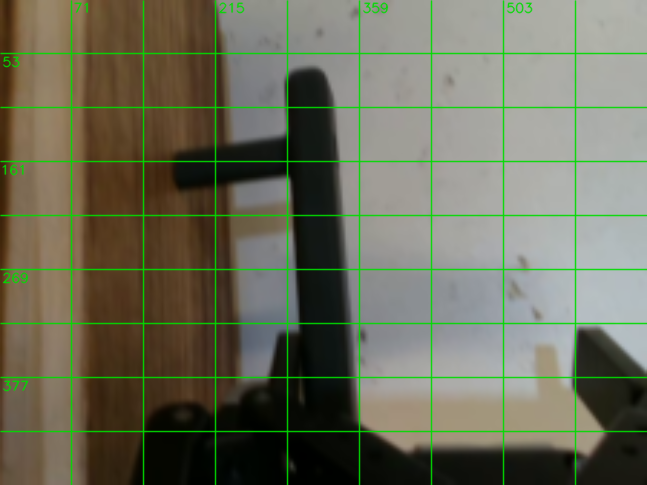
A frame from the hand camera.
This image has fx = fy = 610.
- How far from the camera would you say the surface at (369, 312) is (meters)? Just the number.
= 0.271
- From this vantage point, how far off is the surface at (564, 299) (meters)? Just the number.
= 0.252
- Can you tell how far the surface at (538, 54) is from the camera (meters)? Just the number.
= 0.275
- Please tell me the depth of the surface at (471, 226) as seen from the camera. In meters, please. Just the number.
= 0.267
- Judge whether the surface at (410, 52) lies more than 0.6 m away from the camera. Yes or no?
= no
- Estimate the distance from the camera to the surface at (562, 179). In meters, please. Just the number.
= 0.262
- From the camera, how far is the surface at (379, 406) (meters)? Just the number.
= 0.261
